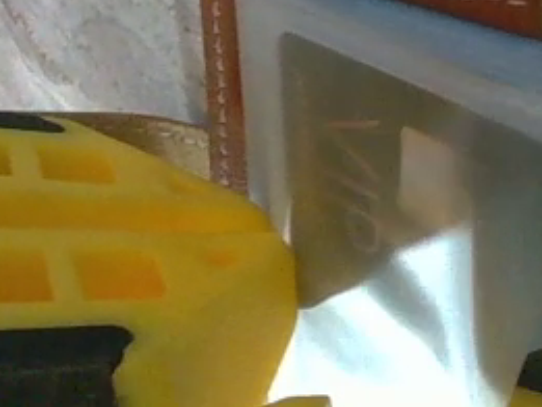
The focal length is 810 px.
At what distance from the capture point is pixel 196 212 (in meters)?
0.118

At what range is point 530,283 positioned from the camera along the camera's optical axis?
0.258ft

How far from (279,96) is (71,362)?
1.65 inches

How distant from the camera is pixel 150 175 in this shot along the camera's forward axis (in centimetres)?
12.3

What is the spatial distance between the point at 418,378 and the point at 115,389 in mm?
37

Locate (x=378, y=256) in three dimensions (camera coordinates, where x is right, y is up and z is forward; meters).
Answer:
(0.013, -0.006, 0.099)

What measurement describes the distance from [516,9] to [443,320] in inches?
1.42

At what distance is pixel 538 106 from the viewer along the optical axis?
2.81 inches

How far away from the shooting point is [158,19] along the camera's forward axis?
14.3 centimetres

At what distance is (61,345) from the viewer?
8.5 centimetres

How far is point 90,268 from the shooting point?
0.101 meters

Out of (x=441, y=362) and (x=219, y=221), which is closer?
(x=441, y=362)

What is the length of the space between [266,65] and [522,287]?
4.6cm

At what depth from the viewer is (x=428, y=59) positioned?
3.19 inches

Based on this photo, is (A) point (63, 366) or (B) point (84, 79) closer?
(A) point (63, 366)

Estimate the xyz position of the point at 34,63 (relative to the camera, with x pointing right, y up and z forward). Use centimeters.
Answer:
(-5.3, 3.2, 19.0)

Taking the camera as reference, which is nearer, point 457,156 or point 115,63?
point 457,156

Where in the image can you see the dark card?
[364,173]
